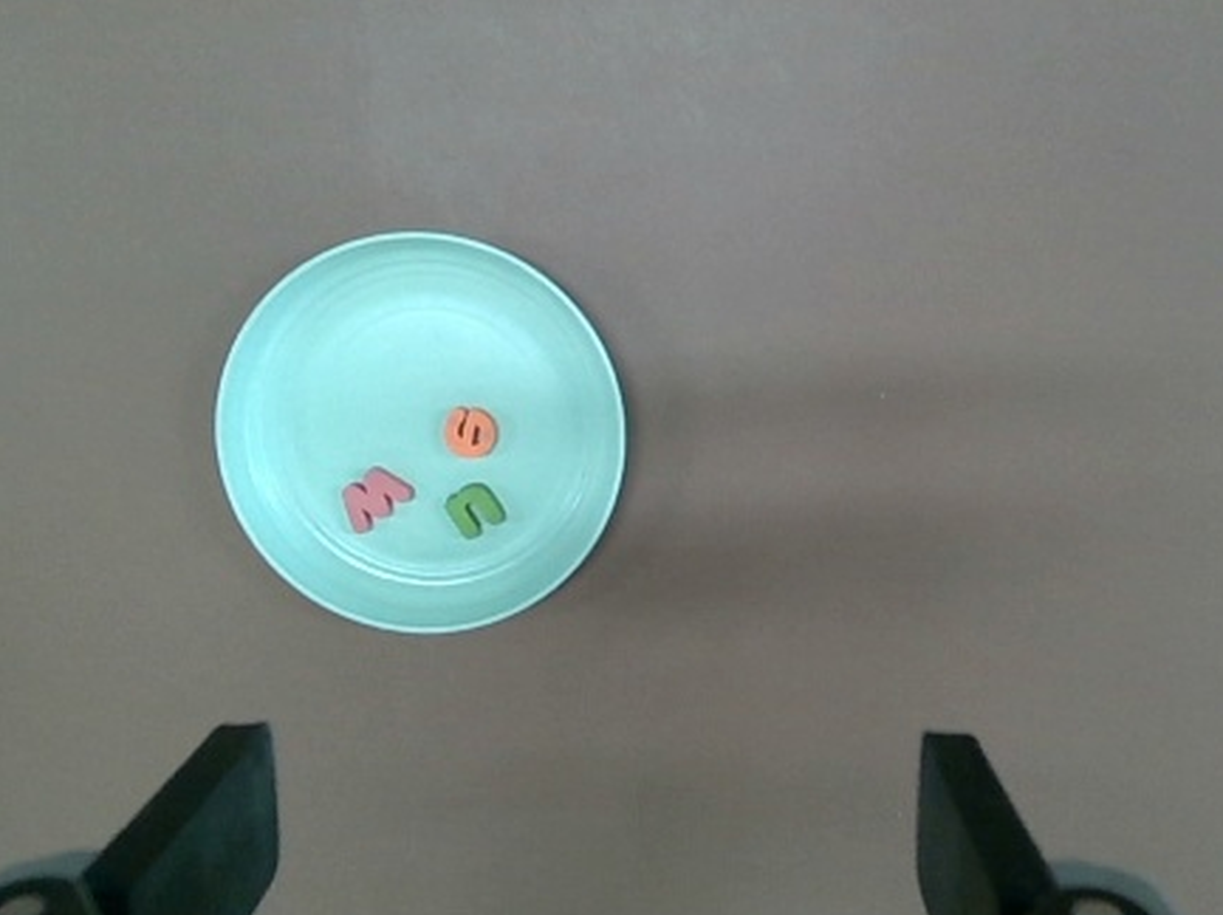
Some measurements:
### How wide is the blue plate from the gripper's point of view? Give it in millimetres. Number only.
197

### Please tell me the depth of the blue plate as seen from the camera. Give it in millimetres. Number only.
548

